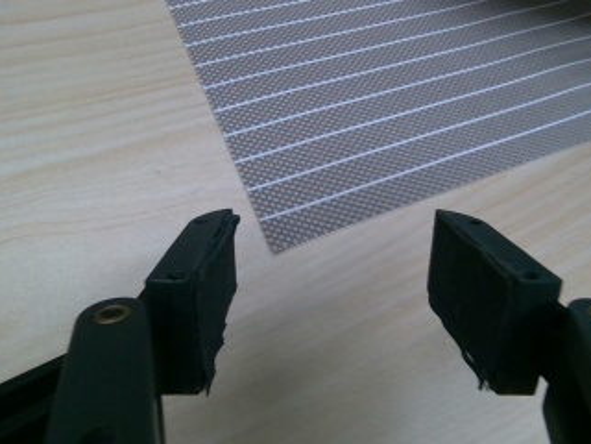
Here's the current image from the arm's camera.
As seen in the photo, which lies farther from the camera: the spot at (x=508, y=189) or the spot at (x=205, y=409)? Answer: the spot at (x=508, y=189)
As seen in the photo, which lies farther from the camera: the spot at (x=161, y=282) or the spot at (x=272, y=86)? Answer: the spot at (x=272, y=86)
As seen in the photo, which lies farther from the camera: the spot at (x=542, y=332) or the spot at (x=311, y=209)? Answer: the spot at (x=311, y=209)
Give the depth of the spot at (x=143, y=271) relative to the camera. Answer: 0.129 meters
Estimate the true distance between the spot at (x=311, y=209) and the spot at (x=272, y=86). Answer: 0.059 meters
Say how far the spot at (x=143, y=271) is from the spot at (x=542, y=332). Answer: 0.109 meters
